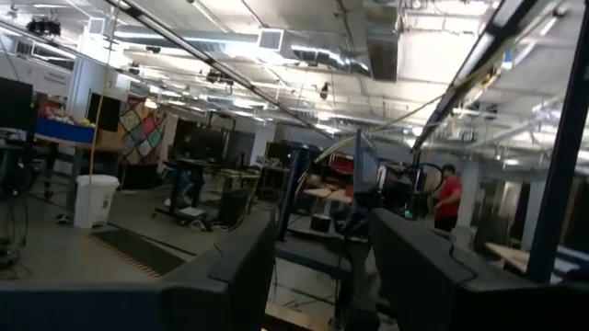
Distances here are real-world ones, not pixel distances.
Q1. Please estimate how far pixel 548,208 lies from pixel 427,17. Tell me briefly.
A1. Between pixel 548,208 and pixel 427,17, the distance is 2.9 metres.

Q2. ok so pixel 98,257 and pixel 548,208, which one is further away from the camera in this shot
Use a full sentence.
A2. Of pixel 98,257 and pixel 548,208, the one with the larger depth is pixel 98,257.

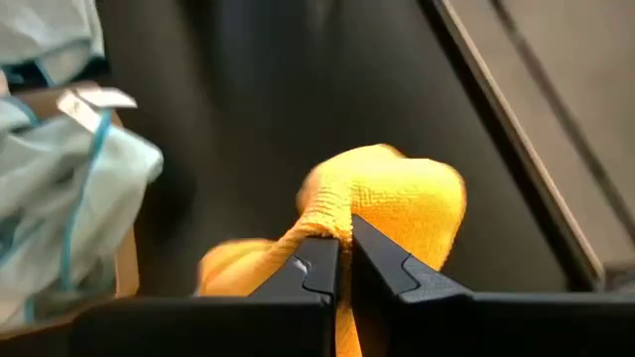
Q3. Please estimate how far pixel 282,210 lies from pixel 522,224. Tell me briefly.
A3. Between pixel 282,210 and pixel 522,224, the distance is 0.3 metres.

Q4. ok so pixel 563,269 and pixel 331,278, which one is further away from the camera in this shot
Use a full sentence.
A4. Of pixel 563,269 and pixel 331,278, the one with the larger depth is pixel 563,269.

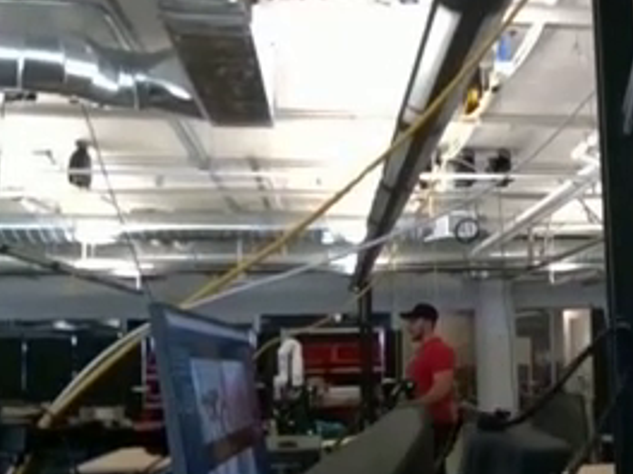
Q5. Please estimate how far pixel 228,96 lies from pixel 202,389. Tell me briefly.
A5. Between pixel 228,96 and pixel 202,389, the distance is 2.9 metres.

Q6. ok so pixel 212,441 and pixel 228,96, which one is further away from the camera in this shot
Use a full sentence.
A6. Of pixel 212,441 and pixel 228,96, the one with the larger depth is pixel 228,96.

